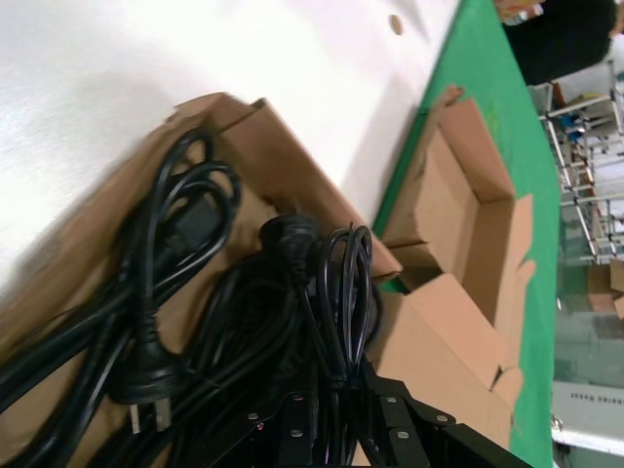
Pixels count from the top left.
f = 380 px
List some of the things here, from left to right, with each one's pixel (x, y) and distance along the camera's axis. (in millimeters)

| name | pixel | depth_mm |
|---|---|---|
| open cardboard box | [274, 171] | 258 |
| open cardboard box | [459, 233] | 519 |
| metal shelf rack | [578, 158] | 4315 |

